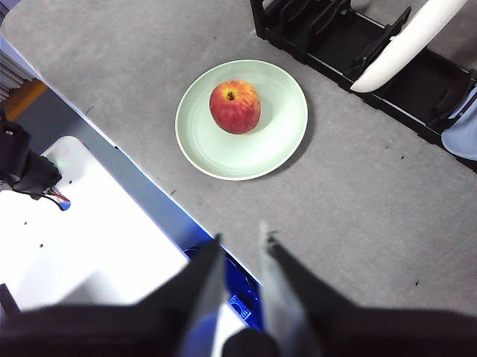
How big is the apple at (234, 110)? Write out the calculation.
True size: about 7.4 cm
Edges: (234, 79), (234, 134)
Size in pixels = 134 - 79 = 55 px
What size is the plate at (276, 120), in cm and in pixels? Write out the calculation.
True size: about 19.7 cm
Edges: (174, 120), (307, 120)
Size in pixels = 307 - 174 = 133 px
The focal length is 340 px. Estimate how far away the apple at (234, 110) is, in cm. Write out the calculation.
Distance = focal length * true size / size in pixels = 340 * 7.4 / 55 = 45.7 cm
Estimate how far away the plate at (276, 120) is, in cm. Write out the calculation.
Distance = focal length * true size / size in pixels = 340 * 19.7 / 133 = 50.4 cm
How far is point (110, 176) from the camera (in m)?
0.528
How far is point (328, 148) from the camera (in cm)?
48.3
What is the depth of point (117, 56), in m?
0.599
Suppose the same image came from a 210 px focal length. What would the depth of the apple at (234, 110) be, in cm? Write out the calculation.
Distance = focal length * true size / size in pixels = 210 * 7.4 / 55 = 28.3 cm
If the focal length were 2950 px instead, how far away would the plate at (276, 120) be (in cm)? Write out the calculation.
Distance = focal length * true size / size in pixels = 2950 * 19.7 / 133 = 437.0 cm
